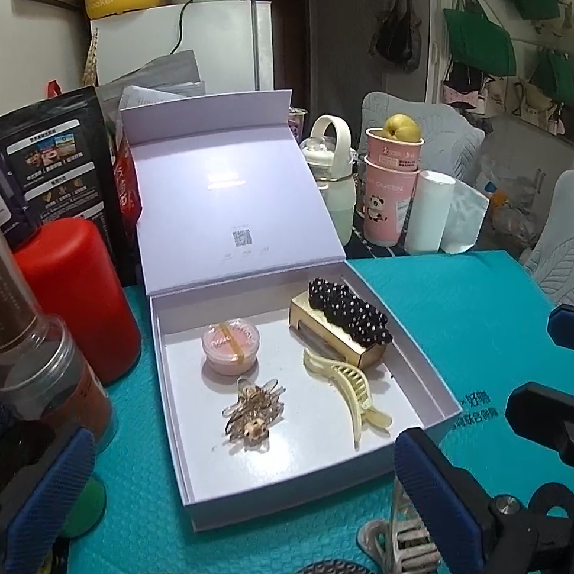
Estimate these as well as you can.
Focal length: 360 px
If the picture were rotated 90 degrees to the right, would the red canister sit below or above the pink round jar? Above
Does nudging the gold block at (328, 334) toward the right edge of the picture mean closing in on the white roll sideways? Yes
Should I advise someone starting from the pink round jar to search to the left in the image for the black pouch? Yes
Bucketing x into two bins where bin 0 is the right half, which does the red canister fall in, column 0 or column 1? Column 1
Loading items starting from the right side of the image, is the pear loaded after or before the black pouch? Before
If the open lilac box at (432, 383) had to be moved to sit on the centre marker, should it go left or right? Left
